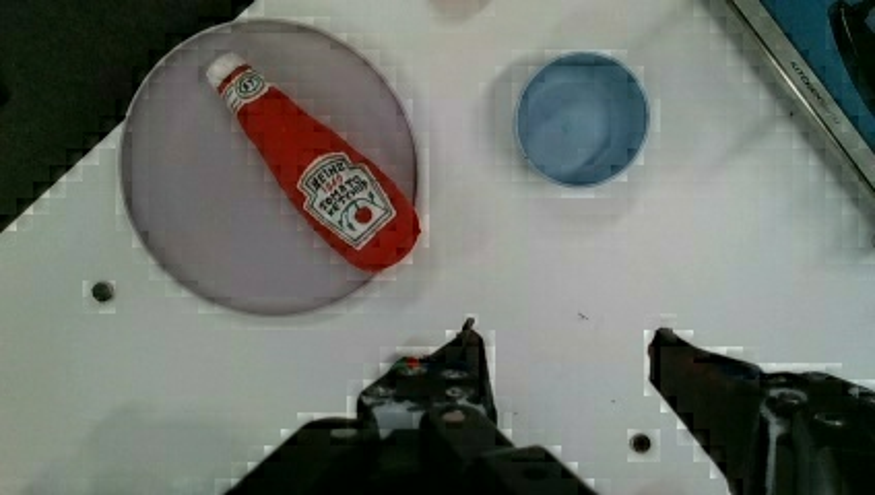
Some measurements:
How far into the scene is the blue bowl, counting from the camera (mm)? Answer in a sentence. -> From where the picture was taken, the blue bowl is about 552 mm away.
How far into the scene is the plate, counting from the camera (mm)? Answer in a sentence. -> From where the picture was taken, the plate is about 550 mm away.
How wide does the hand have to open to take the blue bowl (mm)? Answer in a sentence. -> The blue bowl is approximately 111 mm in width.
